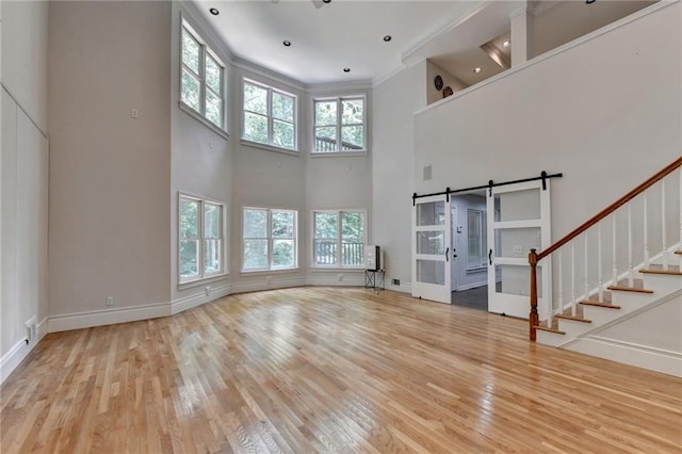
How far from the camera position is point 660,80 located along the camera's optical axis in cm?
342

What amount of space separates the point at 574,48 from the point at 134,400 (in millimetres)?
6353

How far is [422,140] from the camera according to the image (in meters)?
6.32

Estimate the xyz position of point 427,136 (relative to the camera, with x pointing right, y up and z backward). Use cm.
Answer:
(179, 185, -621)

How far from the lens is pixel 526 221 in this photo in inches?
181

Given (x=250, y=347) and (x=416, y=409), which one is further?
(x=250, y=347)

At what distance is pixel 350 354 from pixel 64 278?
404cm

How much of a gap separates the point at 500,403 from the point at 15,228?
472cm

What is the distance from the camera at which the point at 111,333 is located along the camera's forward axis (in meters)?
4.01

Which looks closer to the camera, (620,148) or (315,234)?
(620,148)

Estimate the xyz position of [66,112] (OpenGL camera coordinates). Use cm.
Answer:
(-379, 158, -417)

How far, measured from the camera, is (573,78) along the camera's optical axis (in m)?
4.11

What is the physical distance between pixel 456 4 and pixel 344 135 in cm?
372

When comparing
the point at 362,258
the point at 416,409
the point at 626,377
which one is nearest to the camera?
the point at 416,409

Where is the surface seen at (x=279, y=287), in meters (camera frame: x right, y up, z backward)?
(-1.51, -1.48, -7.44)

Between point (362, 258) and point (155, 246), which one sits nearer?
point (155, 246)

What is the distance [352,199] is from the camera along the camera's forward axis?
784 centimetres

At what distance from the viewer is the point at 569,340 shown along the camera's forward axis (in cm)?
334

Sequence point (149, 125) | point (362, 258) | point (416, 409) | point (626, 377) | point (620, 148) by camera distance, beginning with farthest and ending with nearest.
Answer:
point (362, 258), point (149, 125), point (620, 148), point (626, 377), point (416, 409)

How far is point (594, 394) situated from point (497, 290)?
2690mm

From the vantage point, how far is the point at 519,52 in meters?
4.91

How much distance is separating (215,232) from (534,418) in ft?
19.6

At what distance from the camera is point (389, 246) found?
7.27 m
